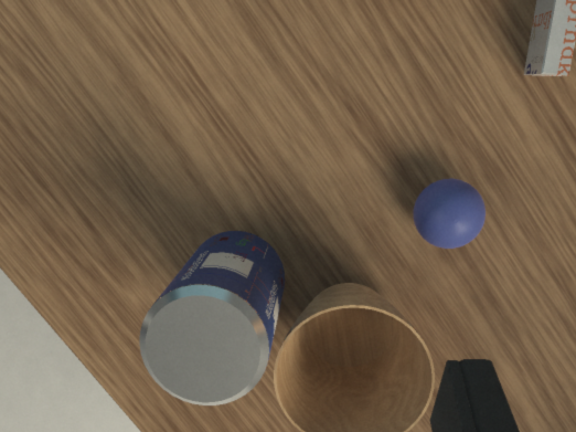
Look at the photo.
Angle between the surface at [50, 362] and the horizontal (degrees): 0
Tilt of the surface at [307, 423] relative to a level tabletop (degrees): 83
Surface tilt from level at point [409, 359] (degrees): 79
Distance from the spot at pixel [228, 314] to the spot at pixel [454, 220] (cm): 14.7
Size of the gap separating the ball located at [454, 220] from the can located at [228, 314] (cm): 9.0
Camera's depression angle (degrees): 77
